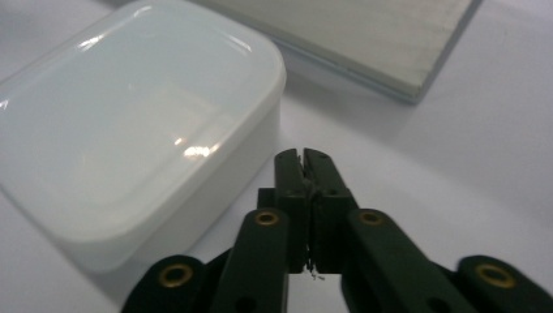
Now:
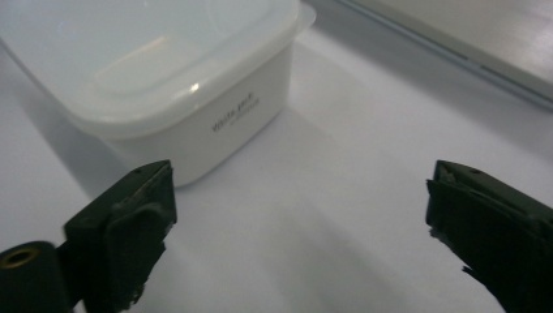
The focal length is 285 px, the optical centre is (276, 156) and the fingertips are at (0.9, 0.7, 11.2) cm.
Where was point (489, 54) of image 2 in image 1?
[358, 62]
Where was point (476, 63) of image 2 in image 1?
[344, 66]
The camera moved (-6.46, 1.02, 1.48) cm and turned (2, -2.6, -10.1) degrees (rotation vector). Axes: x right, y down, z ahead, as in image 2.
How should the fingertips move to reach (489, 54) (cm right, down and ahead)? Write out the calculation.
Same point in image 1: (358, 62)
Lens distortion: small
Corrected for the turn = (358, 62) rotated by (-2, 2.6, 10.1) degrees = (386, 88)
Shift in x = 386 − 489 = -103 px
Pixels from centre = 386 − 276 = 110 px
Depth = (focal length × move right − pixels from centre × move ahead) / shift = (285 × (-6.46) − 110 × 1.48) / (-103) = (-1841.1 − 162.8) / (-103) = -2003.9 / (-103) = 19.5 cm
Right of the camera ≈ 14.8 cm
Down from the camera ≈ -7.0 cm
From the fingertips = (right, down, depth) − fingertips = (14.8, -7.0, 19.5) − (0.9, 0.7, 11.2) = (13.9, -7.7, 8.3) cm
Between the fingers? no
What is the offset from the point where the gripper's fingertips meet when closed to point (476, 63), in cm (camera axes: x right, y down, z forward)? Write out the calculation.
Same point in image 1: (344, 66)
Lens distortion: small
Corrected for the turn = (344, 66) rotated by (-2, 2.6, 10.1) degrees = (371, 90)
Shift in x = 371 − 476 = -105 px
Pixels from centre = 371 − 276 = 95 px
Depth = (focal length × move right − pixels from centre × move ahead) / shift = (285 × (-6.46) − 95 × 1.48) / (-105) = (-1841.1 − 140.6) / (-105) = -1981.7 / (-105) = 18.9 cm
Right of the camera ≈ 13.5 cm
Down from the camera ≈ -6.2 cm
From the fingertips = (right, down, depth) − fingertips = (13.5, -6.2, 18.9) − (0.9, 0.7, 11.2) = (12.6, -6.9, 7.7) cm
Between the fingers? no
